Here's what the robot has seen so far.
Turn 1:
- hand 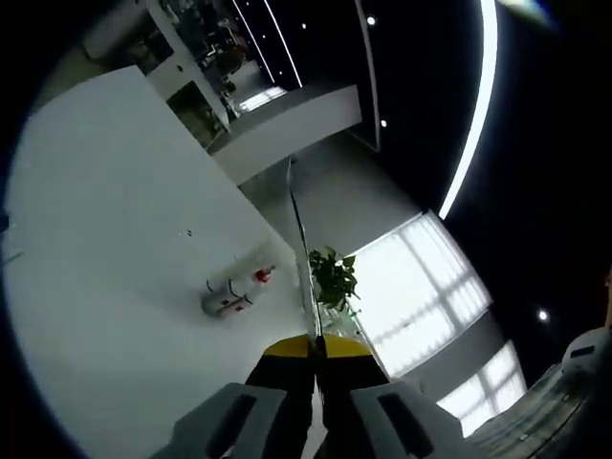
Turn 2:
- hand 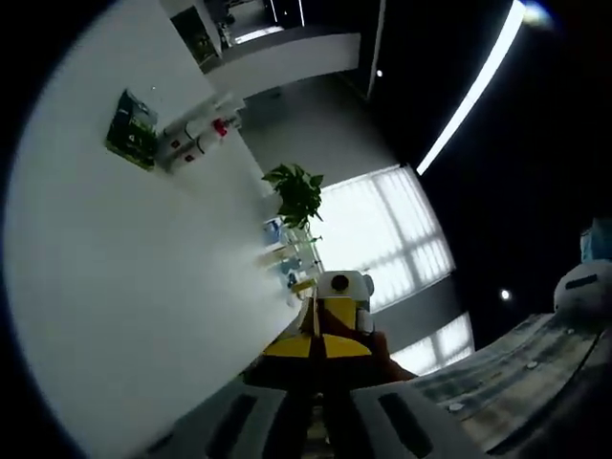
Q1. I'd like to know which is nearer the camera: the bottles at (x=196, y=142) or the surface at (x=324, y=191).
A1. the bottles at (x=196, y=142)

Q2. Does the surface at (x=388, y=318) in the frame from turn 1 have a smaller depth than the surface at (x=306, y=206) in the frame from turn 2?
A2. no

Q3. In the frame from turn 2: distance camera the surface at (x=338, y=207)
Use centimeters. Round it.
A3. 259 centimetres

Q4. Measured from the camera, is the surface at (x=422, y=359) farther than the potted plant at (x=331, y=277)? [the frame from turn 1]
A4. yes

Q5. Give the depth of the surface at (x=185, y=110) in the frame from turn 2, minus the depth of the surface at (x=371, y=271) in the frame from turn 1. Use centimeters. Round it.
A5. -215 centimetres

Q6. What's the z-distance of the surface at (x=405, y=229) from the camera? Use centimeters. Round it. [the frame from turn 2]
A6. 252 centimetres

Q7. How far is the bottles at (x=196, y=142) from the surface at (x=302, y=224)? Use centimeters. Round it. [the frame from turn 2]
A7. 89 centimetres

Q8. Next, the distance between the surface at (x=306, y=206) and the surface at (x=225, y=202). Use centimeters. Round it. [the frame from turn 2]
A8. 59 centimetres

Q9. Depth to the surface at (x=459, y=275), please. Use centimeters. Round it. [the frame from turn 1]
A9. 222 centimetres

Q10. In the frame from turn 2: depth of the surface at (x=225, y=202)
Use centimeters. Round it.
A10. 56 centimetres

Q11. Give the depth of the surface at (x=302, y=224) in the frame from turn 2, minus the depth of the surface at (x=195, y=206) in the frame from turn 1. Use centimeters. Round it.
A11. 66 centimetres

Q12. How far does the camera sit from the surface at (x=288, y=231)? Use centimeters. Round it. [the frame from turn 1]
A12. 293 centimetres

